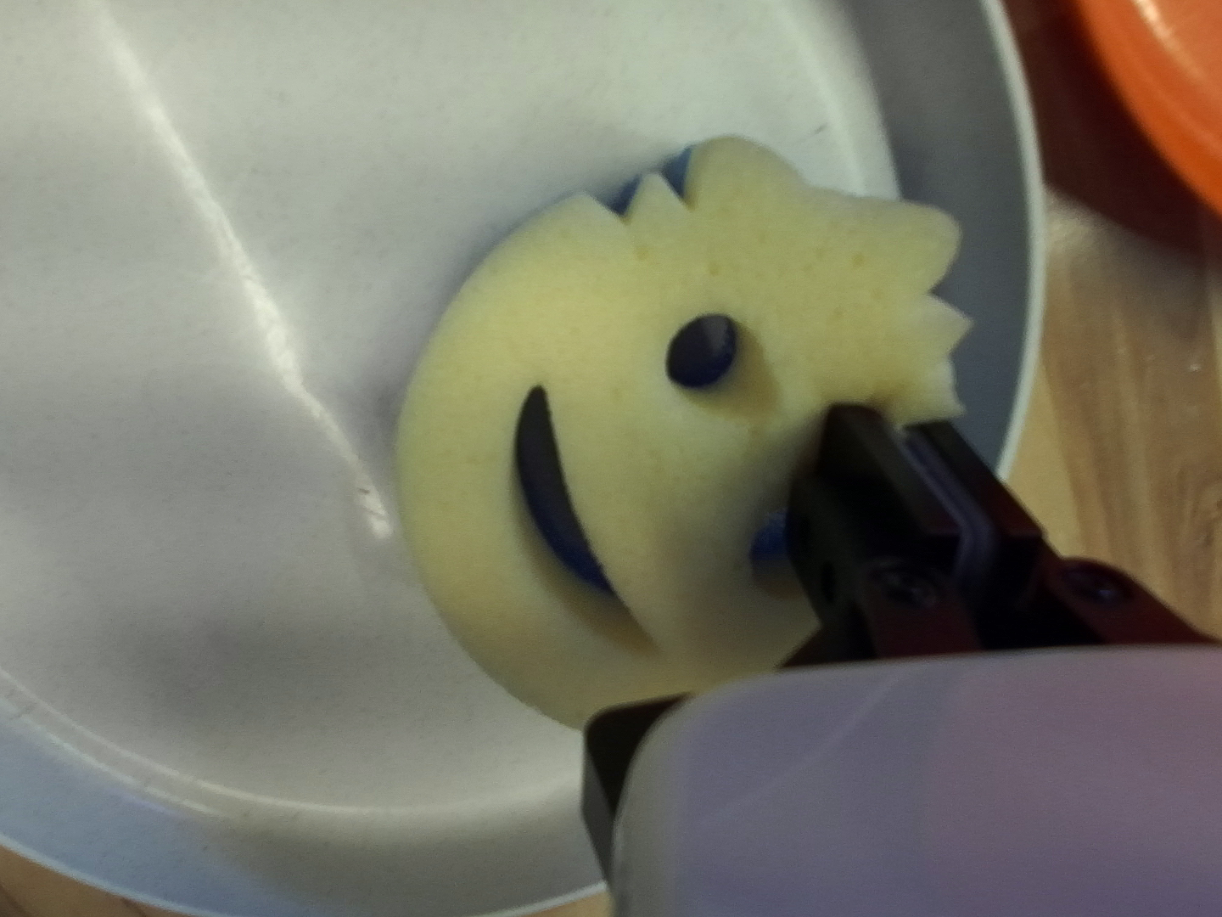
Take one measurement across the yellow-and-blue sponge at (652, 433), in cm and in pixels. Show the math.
True size ~ 10.2 cm
Opposite edges: (491, 676), (818, 187)
Apparent size = sqrt((818 - 491)**2 + (676 - 187)**2) = 588 px
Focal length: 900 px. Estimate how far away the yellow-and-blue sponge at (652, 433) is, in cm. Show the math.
Depth = focal length * true size / apparent size = 900 * 10.2 / 588 = 15.6 cm
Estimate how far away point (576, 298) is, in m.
0.150
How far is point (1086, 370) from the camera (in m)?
0.197
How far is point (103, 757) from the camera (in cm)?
21.6
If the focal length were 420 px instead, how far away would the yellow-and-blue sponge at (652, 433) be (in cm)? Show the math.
Depth = focal length * true size / apparent size = 420 * 10.2 / 588 = 7.3 cm
